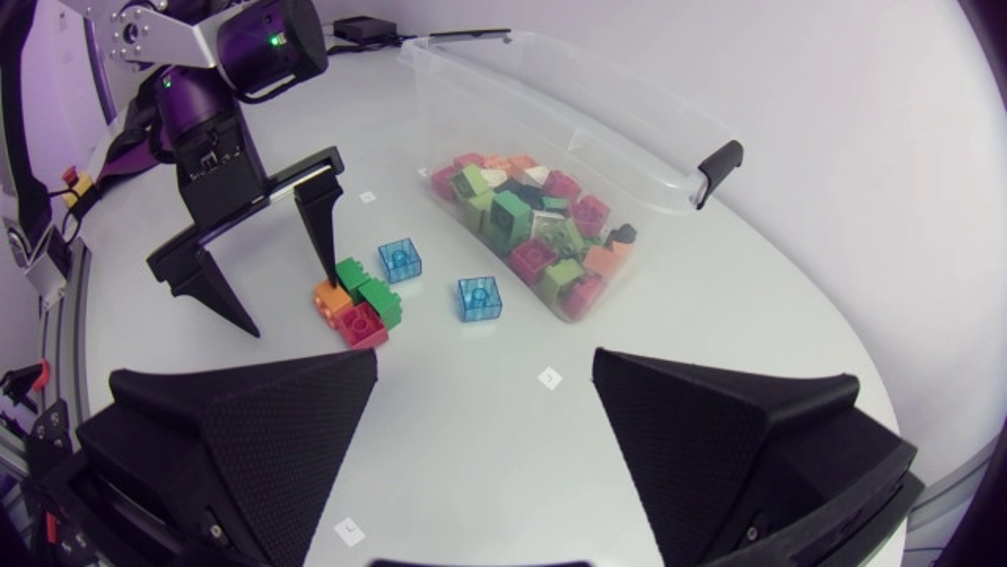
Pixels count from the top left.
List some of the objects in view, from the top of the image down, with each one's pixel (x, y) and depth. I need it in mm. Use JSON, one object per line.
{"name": "clear plastic container", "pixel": [565, 163], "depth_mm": 216}
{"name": "orange toy brick", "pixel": [516, 164], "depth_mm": 257}
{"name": "red toy brick", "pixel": [441, 178], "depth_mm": 363}
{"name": "lime green toy brick", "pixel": [469, 181], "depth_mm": 324}
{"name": "red toy brick", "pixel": [557, 183], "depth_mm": 233}
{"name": "lime green toy brick", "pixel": [475, 210], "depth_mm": 339}
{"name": "red toy brick", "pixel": [589, 214], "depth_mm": 226}
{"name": "lime green toy brick", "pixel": [509, 224], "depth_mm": 307}
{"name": "lime green toy brick", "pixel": [564, 238], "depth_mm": 260}
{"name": "blue translucent toy brick", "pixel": [400, 259], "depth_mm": 313}
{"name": "red toy brick", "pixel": [529, 259], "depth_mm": 310}
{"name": "orange toy brick", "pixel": [600, 260], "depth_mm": 241}
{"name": "lime green toy brick", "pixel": [351, 276], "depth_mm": 282}
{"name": "lime green toy brick", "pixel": [557, 277], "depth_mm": 290}
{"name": "red toy brick", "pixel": [582, 293], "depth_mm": 276}
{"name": "blue translucent toy brick", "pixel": [479, 298], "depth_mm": 296}
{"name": "orange toy brick", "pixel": [329, 301], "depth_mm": 262}
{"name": "lime green toy brick", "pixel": [386, 303], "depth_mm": 269}
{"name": "red toy brick", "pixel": [361, 326], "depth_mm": 270}

